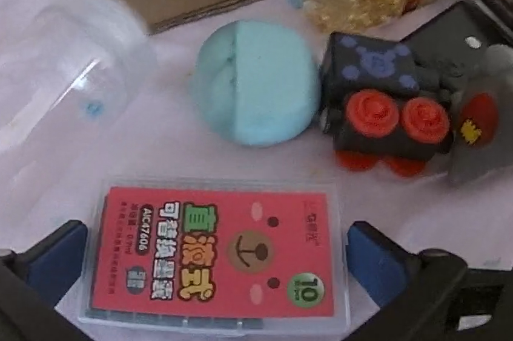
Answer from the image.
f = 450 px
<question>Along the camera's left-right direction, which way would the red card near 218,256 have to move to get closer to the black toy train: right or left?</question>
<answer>right</answer>
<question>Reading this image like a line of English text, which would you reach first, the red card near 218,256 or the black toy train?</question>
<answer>the red card</answer>
